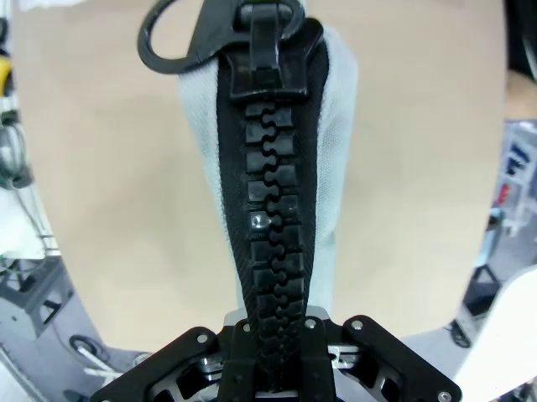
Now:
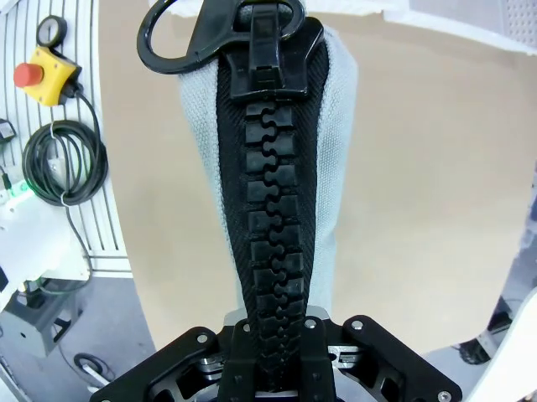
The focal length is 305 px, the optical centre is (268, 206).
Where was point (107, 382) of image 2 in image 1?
[102, 362]
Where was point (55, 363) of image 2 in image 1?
[52, 345]
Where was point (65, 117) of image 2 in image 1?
[12, 108]
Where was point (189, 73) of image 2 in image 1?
on the gripper
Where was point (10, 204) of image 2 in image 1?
out of view
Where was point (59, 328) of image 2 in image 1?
[51, 310]
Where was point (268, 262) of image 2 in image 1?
on the gripper
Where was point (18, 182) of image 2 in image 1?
out of view
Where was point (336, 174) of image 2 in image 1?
on the gripper
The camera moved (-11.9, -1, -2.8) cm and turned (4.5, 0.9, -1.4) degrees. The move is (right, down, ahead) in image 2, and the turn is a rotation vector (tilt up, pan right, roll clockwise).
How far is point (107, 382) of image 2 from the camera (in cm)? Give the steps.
Same point in image 1: (102, 362)
Lens distortion: too large to triangulate
Depth: about 165.8 cm
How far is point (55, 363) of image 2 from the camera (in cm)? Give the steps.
Same point in image 1: (52, 345)
Lens distortion: too large to triangulate
Depth: about 163.7 cm
